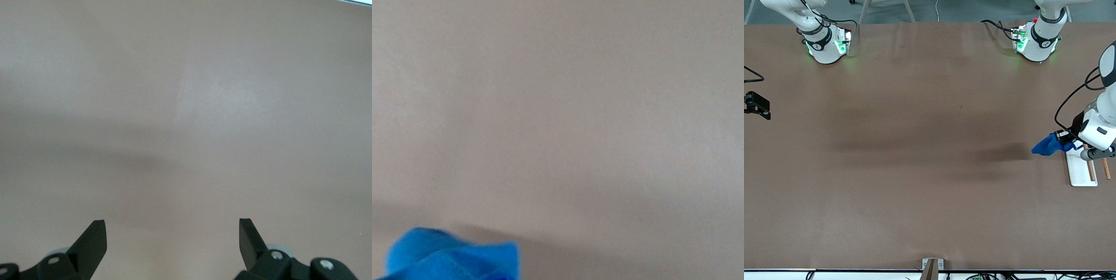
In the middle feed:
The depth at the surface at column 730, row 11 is 48 centimetres.
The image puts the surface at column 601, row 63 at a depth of 46 centimetres.
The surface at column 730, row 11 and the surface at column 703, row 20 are 3 centimetres apart.
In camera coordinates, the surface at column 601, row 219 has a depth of 47 centimetres.
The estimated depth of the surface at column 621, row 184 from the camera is 47 centimetres.
